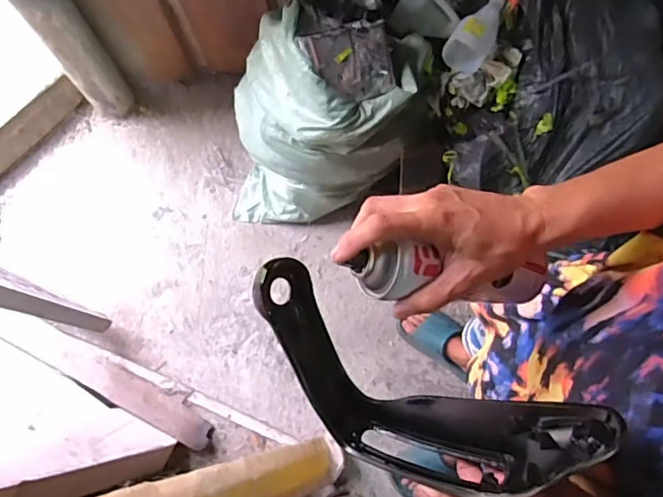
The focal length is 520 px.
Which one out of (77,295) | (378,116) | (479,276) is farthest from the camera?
(77,295)

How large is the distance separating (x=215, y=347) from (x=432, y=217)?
1.178 m

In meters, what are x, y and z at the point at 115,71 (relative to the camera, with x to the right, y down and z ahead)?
(-0.585, -0.481, 1.411)

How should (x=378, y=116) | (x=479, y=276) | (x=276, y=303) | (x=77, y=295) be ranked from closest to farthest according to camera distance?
(x=479, y=276) < (x=276, y=303) < (x=378, y=116) < (x=77, y=295)

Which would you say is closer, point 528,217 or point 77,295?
point 528,217

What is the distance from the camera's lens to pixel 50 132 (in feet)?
5.129

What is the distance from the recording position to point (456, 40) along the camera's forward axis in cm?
104.8

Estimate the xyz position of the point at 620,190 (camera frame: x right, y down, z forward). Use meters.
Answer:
(0.209, -0.042, 0.375)

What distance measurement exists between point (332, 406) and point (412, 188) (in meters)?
0.906

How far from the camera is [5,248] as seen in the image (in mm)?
1513

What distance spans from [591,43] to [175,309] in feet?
3.968

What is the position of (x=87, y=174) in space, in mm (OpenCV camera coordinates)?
(-731, -222, 1563)

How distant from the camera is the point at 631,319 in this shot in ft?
1.226

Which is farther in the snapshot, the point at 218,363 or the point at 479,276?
the point at 218,363

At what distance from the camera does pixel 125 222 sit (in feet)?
4.985

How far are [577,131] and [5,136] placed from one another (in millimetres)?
1475

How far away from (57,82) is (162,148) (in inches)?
12.74

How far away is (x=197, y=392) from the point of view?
1.406 m

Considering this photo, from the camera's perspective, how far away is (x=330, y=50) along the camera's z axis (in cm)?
97.1

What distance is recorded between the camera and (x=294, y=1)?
3.434ft

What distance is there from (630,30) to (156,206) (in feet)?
4.139

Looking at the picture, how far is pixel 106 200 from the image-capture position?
1.540 m

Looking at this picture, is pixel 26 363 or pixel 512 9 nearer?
pixel 512 9
